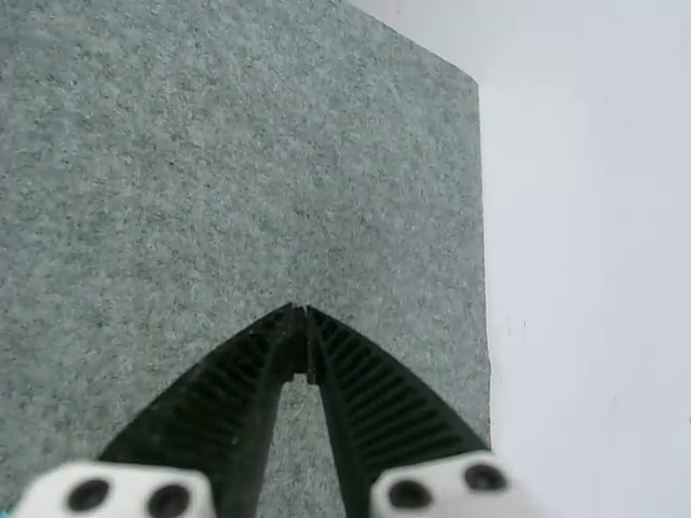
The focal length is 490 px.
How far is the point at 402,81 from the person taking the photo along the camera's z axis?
0.38 meters

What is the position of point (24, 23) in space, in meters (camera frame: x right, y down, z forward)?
(-0.157, -0.114, 0.243)

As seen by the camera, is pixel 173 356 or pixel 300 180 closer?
pixel 173 356

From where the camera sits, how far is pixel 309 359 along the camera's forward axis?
12.7 centimetres

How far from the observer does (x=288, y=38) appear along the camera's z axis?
13.09 inches

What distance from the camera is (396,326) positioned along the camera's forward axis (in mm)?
340

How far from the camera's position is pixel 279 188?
1.014 feet

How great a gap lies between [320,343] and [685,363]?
0.27 meters

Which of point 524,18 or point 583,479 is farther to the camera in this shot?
point 524,18

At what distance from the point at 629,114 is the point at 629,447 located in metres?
0.21

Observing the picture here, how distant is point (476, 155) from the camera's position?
1.366ft

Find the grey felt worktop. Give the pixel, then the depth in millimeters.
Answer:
(163, 162), 273 millimeters

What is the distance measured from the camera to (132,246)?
0.26 m

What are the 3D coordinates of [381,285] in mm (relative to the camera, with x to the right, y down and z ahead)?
(30, 23, 339)

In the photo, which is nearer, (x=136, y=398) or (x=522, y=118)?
(x=136, y=398)

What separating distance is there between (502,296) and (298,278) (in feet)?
0.56

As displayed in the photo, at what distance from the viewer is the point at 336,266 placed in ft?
1.06

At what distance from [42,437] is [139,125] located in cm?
16.3
